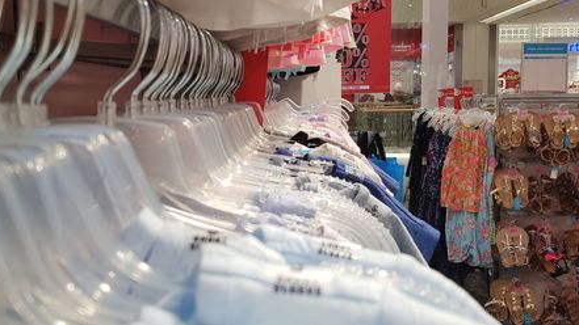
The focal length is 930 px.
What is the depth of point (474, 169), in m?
3.240
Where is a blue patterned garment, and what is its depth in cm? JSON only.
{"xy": [473, 226], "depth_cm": 329.9}
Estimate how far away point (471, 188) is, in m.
3.263
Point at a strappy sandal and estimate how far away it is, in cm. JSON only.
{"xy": [549, 252], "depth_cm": 306.9}
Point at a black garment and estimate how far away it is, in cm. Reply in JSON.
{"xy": [418, 160], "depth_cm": 389.8}
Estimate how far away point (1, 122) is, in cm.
146.0
